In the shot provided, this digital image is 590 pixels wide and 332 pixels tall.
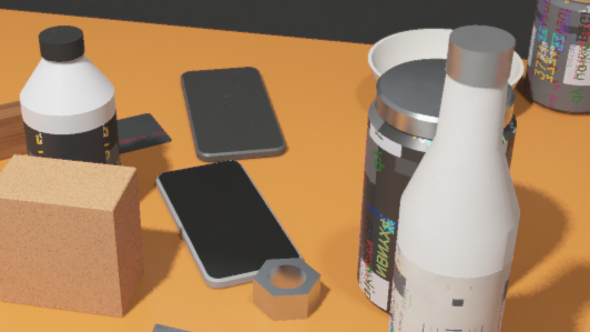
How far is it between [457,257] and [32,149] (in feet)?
1.083

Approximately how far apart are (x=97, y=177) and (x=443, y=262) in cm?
24.1

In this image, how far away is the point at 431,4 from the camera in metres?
1.080

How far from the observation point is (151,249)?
719 mm

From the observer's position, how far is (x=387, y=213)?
0.625 meters

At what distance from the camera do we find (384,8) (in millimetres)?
1092

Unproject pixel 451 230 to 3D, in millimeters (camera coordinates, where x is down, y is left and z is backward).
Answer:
(31, -76, -502)

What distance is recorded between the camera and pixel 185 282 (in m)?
0.689

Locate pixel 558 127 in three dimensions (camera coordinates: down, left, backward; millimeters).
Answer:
(-33, -222, -880)

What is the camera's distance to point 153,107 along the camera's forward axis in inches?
35.31

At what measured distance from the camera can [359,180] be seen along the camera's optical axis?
80.2 centimetres

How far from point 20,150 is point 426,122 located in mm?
380

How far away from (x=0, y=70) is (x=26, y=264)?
359 millimetres

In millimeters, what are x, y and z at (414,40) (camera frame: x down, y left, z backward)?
(-114, -108, -941)

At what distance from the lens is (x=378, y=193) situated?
0.625m

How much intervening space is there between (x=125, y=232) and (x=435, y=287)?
21.7 centimetres

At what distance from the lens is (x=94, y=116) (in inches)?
27.03
